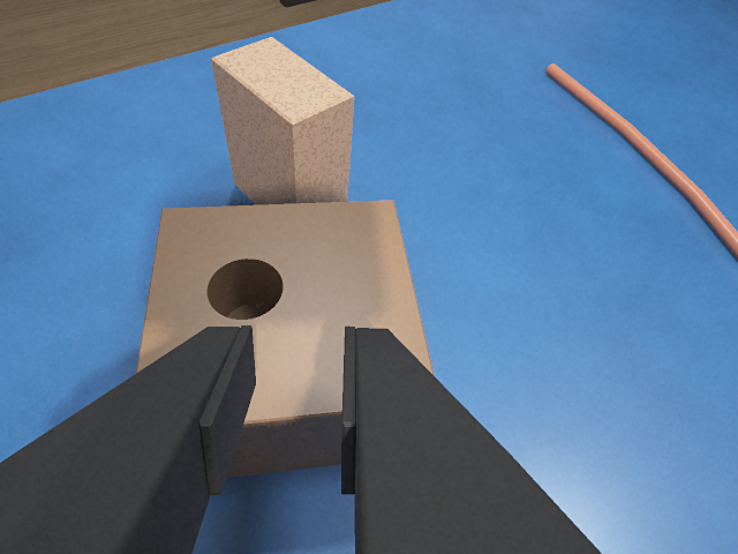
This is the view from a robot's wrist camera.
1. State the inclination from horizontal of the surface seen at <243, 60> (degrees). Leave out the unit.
0
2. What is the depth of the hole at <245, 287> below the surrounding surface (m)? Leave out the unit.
0.02
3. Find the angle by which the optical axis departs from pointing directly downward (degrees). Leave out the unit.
37
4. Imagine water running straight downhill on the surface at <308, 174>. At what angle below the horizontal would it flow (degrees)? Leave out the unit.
90
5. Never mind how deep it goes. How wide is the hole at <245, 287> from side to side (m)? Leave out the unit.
0.02
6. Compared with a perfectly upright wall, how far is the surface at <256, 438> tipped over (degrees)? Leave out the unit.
0
